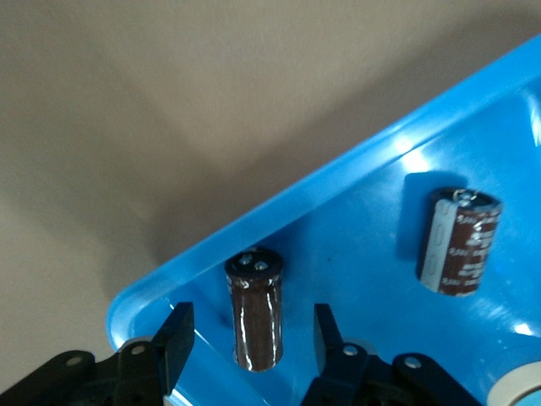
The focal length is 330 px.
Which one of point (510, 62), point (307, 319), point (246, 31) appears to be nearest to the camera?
point (510, 62)

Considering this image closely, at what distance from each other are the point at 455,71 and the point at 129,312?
18.8 centimetres

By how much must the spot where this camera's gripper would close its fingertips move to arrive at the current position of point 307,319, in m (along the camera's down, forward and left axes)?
(0.006, 0.034, -0.031)

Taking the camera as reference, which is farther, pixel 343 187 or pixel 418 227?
pixel 418 227

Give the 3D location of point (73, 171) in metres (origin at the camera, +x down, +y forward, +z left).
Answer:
(-0.018, 0.163, 0.100)

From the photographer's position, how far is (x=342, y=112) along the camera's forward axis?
152mm

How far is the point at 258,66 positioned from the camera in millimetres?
144

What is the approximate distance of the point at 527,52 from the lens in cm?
11.2

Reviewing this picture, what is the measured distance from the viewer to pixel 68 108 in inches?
5.92

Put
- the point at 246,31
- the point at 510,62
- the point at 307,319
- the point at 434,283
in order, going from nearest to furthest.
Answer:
the point at 510,62 → the point at 246,31 → the point at 434,283 → the point at 307,319

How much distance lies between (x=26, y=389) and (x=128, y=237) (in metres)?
0.093

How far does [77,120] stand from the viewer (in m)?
0.153

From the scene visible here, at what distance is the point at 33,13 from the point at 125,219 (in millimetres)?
97

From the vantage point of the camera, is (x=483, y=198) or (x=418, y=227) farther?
(x=418, y=227)

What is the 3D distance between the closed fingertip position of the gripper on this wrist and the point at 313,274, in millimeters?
46

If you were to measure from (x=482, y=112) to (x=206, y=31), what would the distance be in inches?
5.08

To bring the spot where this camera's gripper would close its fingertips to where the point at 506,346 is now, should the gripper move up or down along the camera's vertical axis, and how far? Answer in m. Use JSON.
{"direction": "down", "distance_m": 0.027}

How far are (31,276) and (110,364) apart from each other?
114 millimetres

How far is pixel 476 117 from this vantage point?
151 millimetres

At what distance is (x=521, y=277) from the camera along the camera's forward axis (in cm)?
18.7

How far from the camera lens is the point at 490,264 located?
184 millimetres

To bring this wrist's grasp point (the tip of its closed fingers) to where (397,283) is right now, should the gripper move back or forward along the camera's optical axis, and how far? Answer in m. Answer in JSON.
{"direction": "forward", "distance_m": 0.024}

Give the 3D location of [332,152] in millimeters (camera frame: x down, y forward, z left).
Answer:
(-26, 160, -29)

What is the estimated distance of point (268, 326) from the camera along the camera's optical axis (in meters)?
0.165

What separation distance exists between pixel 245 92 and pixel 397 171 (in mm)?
83

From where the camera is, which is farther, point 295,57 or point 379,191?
point 379,191

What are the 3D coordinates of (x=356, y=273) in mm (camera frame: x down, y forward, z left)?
(38, 185, -47)
